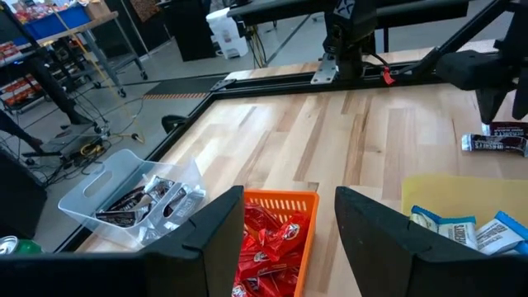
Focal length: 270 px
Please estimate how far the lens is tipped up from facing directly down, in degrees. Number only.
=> 54
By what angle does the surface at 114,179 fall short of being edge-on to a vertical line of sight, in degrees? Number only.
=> 12
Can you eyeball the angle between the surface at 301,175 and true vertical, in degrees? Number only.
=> 90
